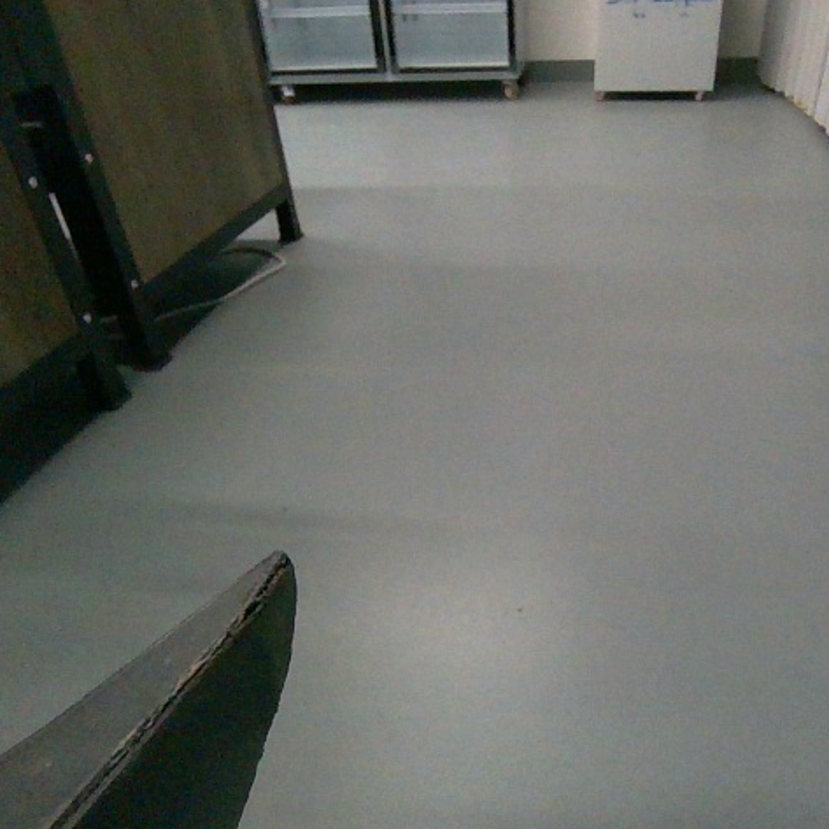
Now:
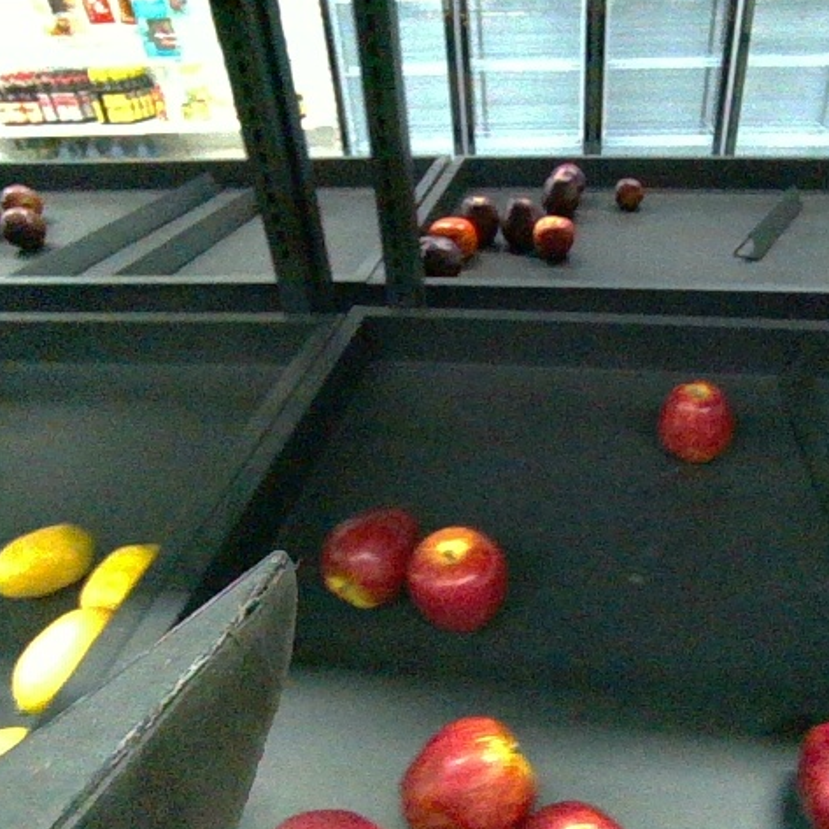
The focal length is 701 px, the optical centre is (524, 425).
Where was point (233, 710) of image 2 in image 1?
on the gripper
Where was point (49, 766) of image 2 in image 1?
on the gripper
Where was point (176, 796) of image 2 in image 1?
on the gripper
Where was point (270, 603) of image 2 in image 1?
on the gripper
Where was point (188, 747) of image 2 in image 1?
on the gripper
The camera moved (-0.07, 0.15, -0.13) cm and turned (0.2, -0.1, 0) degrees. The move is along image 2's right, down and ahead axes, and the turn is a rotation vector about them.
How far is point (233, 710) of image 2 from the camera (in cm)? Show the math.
Match in image 1: it moves with the camera, so can't triangulate
Depth ≈ 8.1 cm
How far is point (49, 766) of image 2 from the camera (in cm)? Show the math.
Match in image 1: it moves with the camera, so can't triangulate
Depth ≈ 6.2 cm
